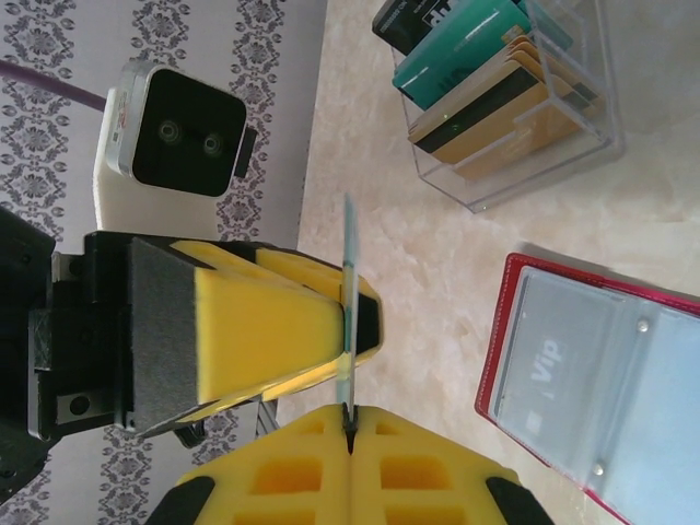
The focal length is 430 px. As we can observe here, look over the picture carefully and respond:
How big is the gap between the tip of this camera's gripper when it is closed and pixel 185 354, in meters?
0.05

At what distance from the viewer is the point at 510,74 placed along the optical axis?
0.20 meters

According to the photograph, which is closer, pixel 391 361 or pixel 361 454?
pixel 361 454

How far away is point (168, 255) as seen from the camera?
117 mm

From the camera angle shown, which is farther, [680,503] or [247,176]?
[247,176]

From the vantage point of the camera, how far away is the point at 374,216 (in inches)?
16.58

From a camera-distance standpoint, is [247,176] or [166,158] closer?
[166,158]

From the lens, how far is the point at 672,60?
0.19 metres

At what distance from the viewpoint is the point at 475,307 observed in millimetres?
289

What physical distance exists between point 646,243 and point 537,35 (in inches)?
4.16

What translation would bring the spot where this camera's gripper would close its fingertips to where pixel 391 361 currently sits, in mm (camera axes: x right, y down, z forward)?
(35, 47, 284)

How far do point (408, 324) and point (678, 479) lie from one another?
209 mm

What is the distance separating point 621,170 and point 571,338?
0.09m

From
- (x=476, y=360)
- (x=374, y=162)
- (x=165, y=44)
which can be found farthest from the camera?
(x=165, y=44)

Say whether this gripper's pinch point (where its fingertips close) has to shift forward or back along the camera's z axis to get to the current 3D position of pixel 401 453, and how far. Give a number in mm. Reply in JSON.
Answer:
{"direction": "back", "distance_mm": 22}

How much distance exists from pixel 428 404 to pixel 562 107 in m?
0.22

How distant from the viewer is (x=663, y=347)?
17.6 cm

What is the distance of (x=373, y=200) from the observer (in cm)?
42.6

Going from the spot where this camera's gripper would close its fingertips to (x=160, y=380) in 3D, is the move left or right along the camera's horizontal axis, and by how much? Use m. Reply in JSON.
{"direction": "left", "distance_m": 0.053}

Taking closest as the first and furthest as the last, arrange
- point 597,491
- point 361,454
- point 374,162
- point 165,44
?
point 361,454 < point 597,491 < point 374,162 < point 165,44

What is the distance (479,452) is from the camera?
0.902 ft

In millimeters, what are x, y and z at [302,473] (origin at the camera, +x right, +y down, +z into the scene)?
(-8, 34, 72)

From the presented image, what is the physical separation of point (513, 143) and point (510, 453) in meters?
0.18

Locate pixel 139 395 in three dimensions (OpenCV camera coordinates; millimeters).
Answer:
(-61, 37, 125)

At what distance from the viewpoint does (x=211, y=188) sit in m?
0.17

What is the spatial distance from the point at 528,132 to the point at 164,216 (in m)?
0.19

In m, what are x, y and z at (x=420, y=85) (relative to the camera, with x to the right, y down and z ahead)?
(0.043, -0.111, 0.263)
